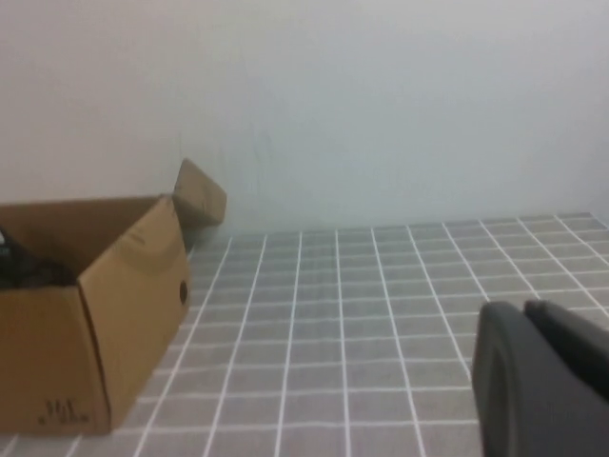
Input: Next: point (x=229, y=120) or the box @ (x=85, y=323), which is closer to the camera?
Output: box @ (x=85, y=323)
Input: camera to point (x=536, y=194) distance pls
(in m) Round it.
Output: 0.70
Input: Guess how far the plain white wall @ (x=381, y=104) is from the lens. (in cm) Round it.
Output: 66
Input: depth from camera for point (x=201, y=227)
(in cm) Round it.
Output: 73
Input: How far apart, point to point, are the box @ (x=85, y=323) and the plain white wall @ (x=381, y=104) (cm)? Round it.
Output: 43
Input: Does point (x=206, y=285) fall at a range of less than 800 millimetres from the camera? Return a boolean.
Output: True
